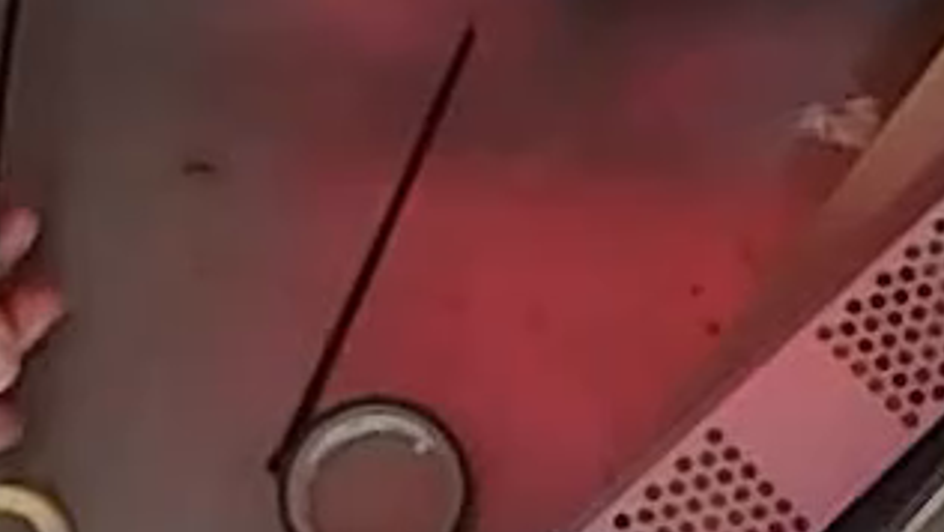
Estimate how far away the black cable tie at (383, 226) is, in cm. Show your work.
Edge pixels: (474, 29), (275, 474)
Actual size ≈ 14.4 cm
Size in pixels = √((474 − 275)² + (474 − 29)²) = 487 px
Focal length ≈ 2020 px
Depth = focal length × actual size ÷ size in pixels = 2020 × 14.4 ÷ 487 = 59.7 cm
